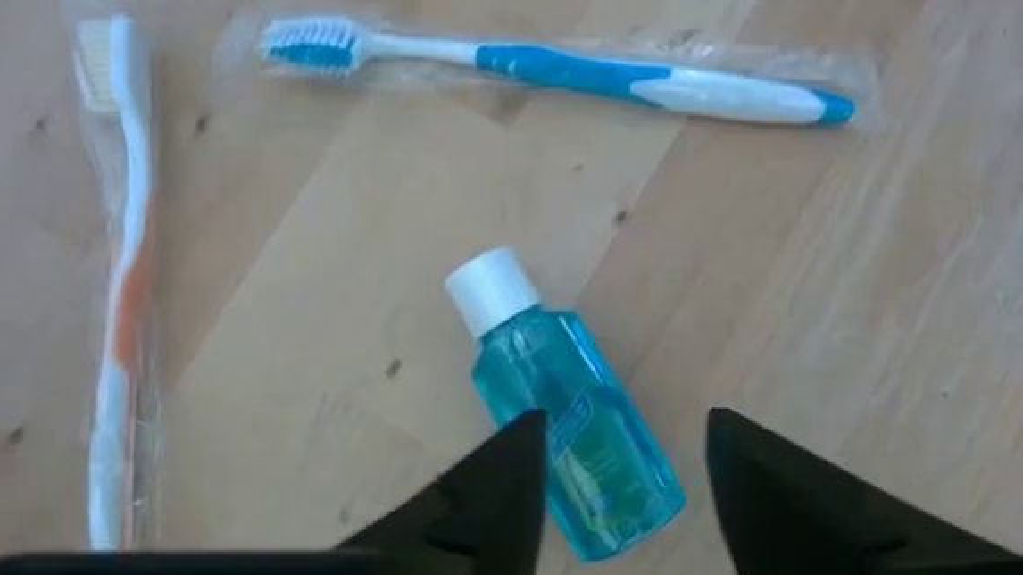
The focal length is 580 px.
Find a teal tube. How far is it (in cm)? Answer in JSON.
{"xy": [566, 429], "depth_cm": 15.4}
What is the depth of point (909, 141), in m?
0.181
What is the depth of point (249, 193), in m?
0.179
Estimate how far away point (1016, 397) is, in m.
0.175
